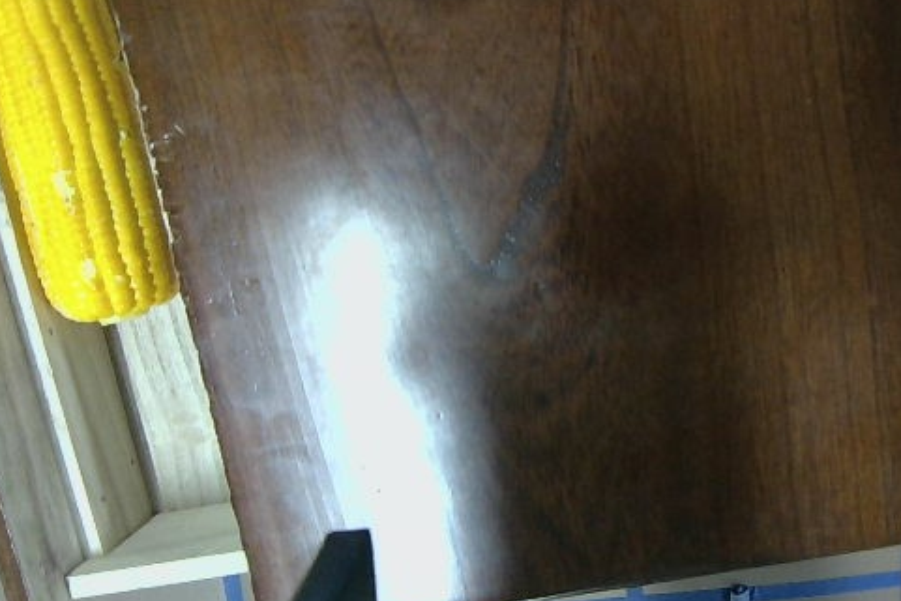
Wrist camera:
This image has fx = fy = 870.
[request] How far forward along the gripper's axis does the corn at pixel (62, 98) sit relative to the gripper's fingertips? Roughly is fine. Don't use digits.
[reply] seventeen centimetres
[request] Work out how much the end effector should move sideways and vertically to point at the corn at pixel (62, 98). Roughly is fine. Don't use digits.
[reply] twenty centimetres left / nine centimetres up
